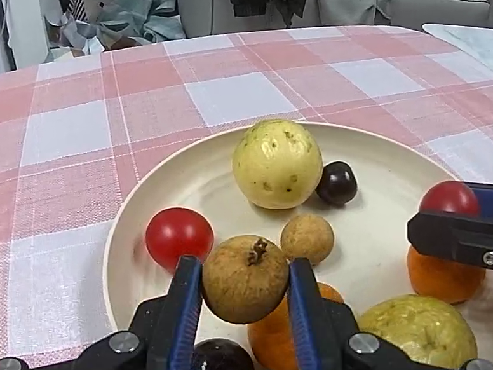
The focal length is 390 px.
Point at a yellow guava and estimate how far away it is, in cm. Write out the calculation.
Pixel: (277, 164)
Edge pixels: (231, 164), (323, 164)
Size in the image = 323 - 231 = 92 px
True size ≈ 4.7 cm
Distance = focal length × true size / size in the image = 390 × 4.7 / 92 = 19.9 cm
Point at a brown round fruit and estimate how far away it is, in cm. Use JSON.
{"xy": [246, 287], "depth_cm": 10.6}
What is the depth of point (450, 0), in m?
1.213
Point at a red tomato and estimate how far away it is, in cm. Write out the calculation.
Pixel: (179, 237)
Edge pixels: (147, 252), (208, 222)
Size in the image = √((208 - 147)² + (252 - 222)²) = 68 px
True size ≈ 3.1 cm
Distance = focal length × true size / size in the image = 390 × 3.1 / 68 = 17.8 cm
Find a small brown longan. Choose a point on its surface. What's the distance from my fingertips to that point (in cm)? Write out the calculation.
Where the fingertips would meet: pixel (243, 267), depth ≈ 13.1 cm
Small brown longan: pixel (306, 237), depth ≈ 17.5 cm
Ahead = object depth - fingertip depth = 17.5 - 13.1 = 4.4 cm
Right of the fingertips ≈ 2.9 cm
Down from the fingertips ≈ -0.2 cm
Straight-line distance = √(ahead² + right² + down²) = √(4.4² + 2.9² + (-0.2)²) = 5.3 cm
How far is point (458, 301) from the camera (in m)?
0.158
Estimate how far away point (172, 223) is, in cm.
17.3
